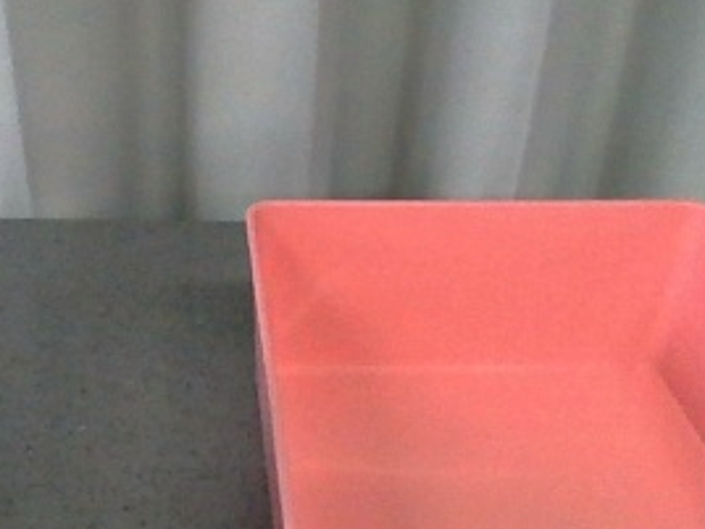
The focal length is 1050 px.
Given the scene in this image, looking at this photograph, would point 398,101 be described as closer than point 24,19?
No

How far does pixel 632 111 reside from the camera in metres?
0.756

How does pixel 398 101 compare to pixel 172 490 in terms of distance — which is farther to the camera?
pixel 398 101

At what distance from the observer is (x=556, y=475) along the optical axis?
0.535 m

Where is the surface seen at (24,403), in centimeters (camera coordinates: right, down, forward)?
(-17.3, 7.4, 54.1)

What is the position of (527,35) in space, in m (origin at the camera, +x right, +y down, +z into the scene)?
(0.107, -0.142, 0.666)

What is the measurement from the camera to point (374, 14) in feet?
2.270

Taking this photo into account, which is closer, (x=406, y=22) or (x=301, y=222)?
(x=301, y=222)

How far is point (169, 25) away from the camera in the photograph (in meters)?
0.683

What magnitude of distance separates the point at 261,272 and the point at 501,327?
15.4cm

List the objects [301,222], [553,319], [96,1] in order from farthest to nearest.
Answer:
[96,1], [553,319], [301,222]

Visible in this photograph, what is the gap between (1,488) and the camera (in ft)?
1.602

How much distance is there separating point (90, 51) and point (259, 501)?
1.066 ft

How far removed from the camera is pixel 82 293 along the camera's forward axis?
2.069 feet

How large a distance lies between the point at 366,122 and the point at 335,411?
251 mm

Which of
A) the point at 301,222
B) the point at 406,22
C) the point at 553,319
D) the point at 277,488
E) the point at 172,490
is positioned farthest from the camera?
the point at 406,22

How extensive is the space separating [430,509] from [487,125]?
290 millimetres

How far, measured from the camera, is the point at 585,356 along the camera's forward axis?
2.008 ft

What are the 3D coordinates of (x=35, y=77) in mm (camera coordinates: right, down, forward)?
(-203, -120, 648)

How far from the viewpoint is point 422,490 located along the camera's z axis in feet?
1.695

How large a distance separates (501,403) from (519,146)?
20.4 cm

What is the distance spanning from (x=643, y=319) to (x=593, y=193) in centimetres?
20.7

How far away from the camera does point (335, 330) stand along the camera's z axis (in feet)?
1.906
